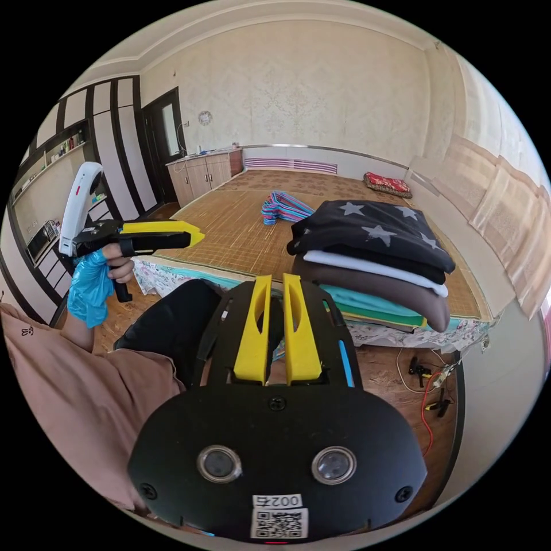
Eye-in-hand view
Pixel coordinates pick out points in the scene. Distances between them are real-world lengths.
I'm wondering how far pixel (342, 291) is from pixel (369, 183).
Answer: Around 1.84 m, point to point.
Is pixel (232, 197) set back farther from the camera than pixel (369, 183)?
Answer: No.
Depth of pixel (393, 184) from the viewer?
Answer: The depth is 1.40 m.
